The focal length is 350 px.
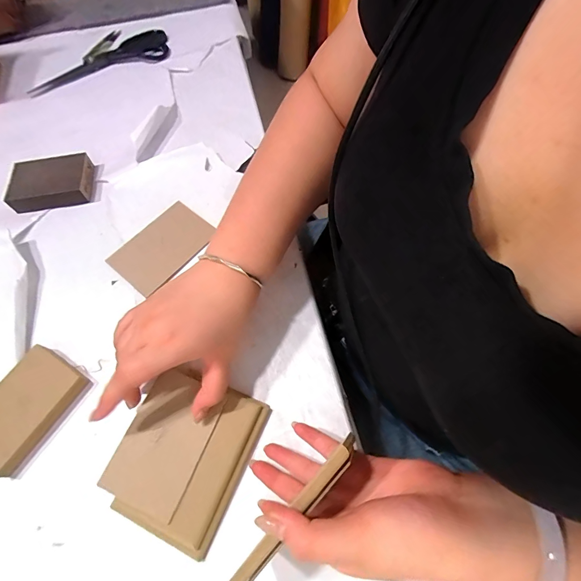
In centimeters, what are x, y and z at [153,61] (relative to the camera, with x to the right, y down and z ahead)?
(-23.4, -39.1, 59.7)

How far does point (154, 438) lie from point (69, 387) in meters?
0.10

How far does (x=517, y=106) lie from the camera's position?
0.16 metres

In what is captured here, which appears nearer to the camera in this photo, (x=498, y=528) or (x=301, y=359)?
(x=498, y=528)

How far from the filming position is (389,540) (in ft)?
0.67

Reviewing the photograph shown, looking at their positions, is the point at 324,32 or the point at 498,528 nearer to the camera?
the point at 498,528

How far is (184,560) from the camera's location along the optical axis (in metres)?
0.30

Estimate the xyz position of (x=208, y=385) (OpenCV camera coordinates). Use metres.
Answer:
(-0.073, 0.085, 0.312)

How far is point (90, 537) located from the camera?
30.8 cm

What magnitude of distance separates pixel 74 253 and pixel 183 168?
0.588ft

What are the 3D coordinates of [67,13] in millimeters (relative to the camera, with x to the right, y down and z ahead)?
(-408, -508, 641)

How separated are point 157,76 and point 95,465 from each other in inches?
23.30

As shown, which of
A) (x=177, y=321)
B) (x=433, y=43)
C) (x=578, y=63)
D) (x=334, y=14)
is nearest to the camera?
(x=578, y=63)

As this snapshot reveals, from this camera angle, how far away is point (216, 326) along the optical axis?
299 millimetres

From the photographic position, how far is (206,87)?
57.9 centimetres

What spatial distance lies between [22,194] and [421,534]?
545 mm

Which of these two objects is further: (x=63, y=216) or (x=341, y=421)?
(x=63, y=216)

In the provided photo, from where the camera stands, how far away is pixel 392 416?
43.5 centimetres

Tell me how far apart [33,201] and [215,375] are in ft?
1.15

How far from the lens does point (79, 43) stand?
62.7 cm

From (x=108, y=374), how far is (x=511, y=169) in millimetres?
391

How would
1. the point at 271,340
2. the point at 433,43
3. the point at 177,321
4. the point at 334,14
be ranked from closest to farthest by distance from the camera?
the point at 433,43
the point at 177,321
the point at 271,340
the point at 334,14

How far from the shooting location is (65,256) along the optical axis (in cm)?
44.5
